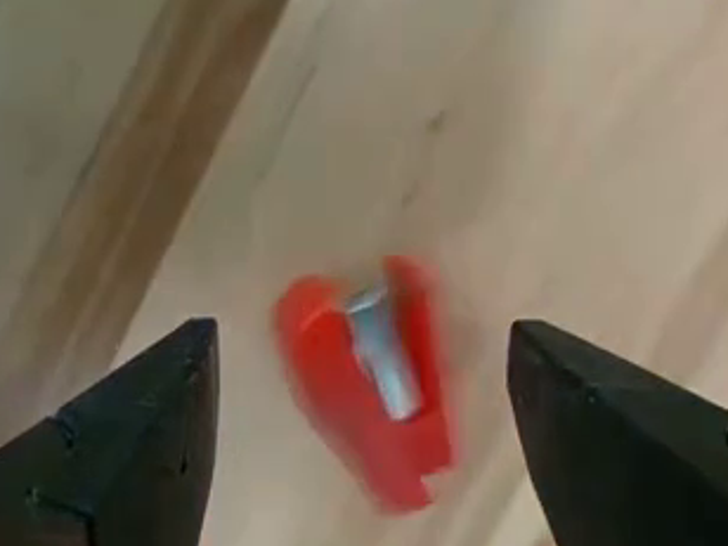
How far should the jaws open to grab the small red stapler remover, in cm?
2.4cm
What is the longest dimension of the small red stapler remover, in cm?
3.6cm
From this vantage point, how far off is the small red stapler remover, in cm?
12.0cm
